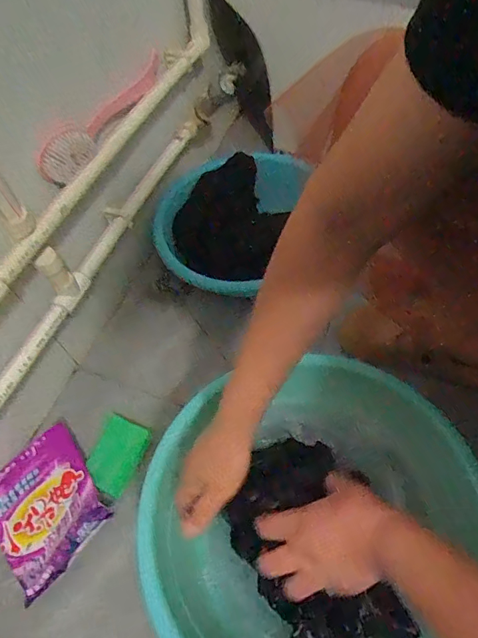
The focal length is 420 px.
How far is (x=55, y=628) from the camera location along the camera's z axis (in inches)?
21.54

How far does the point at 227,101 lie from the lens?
90.7cm

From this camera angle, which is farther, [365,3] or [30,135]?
[365,3]

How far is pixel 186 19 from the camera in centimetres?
73.3

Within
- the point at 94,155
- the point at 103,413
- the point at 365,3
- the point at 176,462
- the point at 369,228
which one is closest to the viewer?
the point at 369,228

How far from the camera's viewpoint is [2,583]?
1.991 feet

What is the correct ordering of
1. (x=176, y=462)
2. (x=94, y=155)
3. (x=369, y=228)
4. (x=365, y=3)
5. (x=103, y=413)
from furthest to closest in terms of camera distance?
1. (x=365, y=3)
2. (x=103, y=413)
3. (x=94, y=155)
4. (x=176, y=462)
5. (x=369, y=228)

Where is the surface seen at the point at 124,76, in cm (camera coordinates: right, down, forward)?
(-16.4, -34.8, 60.4)

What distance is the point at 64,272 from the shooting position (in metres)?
0.59

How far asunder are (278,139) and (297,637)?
960 millimetres

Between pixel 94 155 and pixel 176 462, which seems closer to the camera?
pixel 176 462

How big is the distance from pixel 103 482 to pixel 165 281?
40.1 cm

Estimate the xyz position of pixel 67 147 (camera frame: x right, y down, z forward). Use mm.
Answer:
(-234, -234, 573)

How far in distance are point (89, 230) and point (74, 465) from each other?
1.212 feet

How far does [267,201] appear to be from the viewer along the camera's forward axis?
96.7 cm

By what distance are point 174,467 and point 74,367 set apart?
33.8 cm

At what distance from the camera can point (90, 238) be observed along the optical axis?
0.70 m

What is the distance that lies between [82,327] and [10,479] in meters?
0.29

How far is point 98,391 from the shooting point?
75.2cm

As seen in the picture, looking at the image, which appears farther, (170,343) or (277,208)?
(277,208)

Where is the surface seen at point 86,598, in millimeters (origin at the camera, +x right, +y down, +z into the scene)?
(-205, 376, 566)

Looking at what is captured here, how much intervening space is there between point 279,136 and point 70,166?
1.930 ft

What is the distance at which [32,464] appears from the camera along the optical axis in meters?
0.65
